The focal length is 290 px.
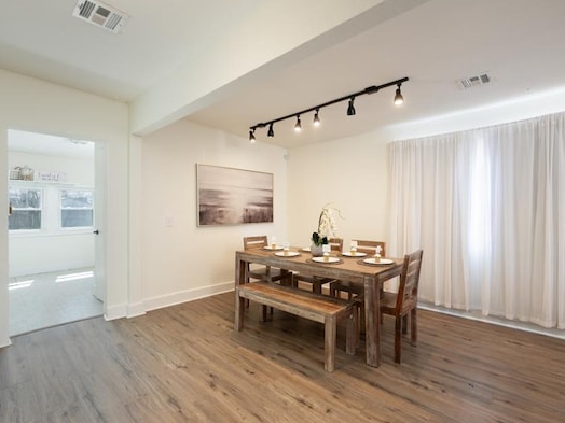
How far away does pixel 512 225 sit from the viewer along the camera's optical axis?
308 cm

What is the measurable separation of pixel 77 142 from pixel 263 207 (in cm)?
350

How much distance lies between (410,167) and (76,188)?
6888 millimetres

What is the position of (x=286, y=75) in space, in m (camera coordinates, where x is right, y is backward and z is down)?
(0.04, -2.63, -1.25)

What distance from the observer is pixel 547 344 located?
2.68 meters

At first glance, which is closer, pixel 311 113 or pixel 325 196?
pixel 311 113

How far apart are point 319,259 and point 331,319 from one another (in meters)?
0.71

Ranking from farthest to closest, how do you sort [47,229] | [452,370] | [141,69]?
[47,229], [141,69], [452,370]

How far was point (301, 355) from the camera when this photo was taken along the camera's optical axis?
2.54m

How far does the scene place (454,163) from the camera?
138 inches

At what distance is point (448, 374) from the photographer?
7.28 ft

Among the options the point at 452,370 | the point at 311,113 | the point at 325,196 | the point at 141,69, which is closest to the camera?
the point at 452,370

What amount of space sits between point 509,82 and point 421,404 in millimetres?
2897

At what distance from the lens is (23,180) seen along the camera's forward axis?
5.80 m

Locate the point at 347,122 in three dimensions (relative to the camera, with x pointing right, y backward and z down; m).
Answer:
(0.90, -3.89, -1.22)

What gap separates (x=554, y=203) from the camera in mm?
2824

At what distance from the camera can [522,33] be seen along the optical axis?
6.33 ft

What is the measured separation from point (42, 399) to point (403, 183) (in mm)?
4184

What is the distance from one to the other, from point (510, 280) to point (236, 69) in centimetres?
351

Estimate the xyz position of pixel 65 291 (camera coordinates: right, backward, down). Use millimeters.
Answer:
(-3386, -4580, 1246)

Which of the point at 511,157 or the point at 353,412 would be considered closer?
the point at 353,412

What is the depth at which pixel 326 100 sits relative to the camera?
10.4ft

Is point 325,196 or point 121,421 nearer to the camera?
point 121,421
